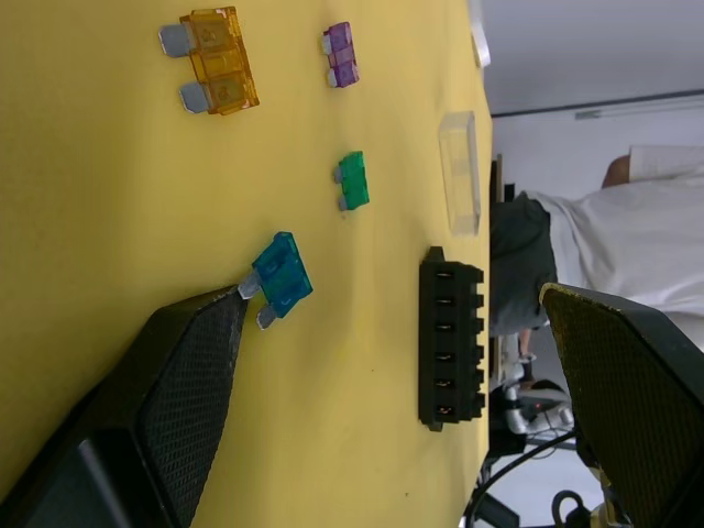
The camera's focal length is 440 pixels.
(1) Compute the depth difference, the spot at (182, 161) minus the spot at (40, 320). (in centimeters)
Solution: 2.5cm.
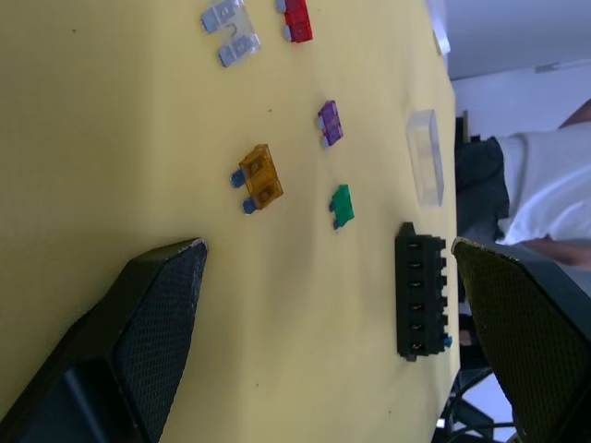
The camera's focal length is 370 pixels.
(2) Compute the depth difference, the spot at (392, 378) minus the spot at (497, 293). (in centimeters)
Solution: 17.6cm.
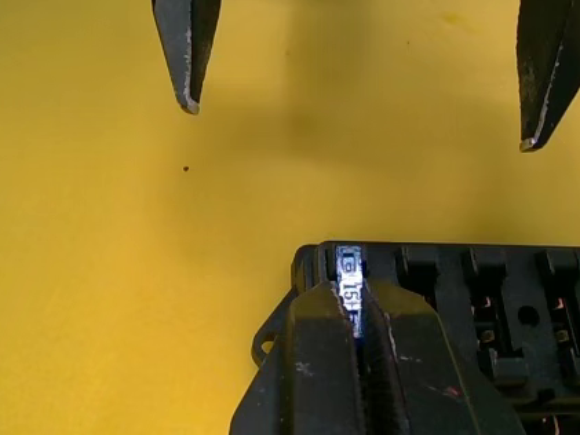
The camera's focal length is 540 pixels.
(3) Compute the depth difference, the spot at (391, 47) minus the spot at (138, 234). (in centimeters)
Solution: 4.7cm.
